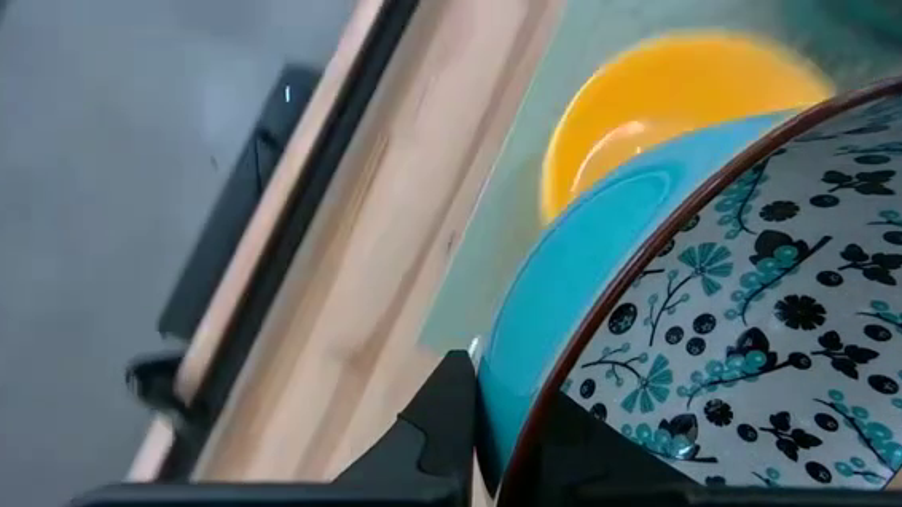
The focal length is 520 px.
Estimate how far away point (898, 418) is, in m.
0.136
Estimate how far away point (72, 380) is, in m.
1.361
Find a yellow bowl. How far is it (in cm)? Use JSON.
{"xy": [692, 80], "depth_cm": 21.2}
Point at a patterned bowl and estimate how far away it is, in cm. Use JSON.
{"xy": [756, 353], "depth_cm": 14.5}
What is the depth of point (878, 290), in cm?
12.8
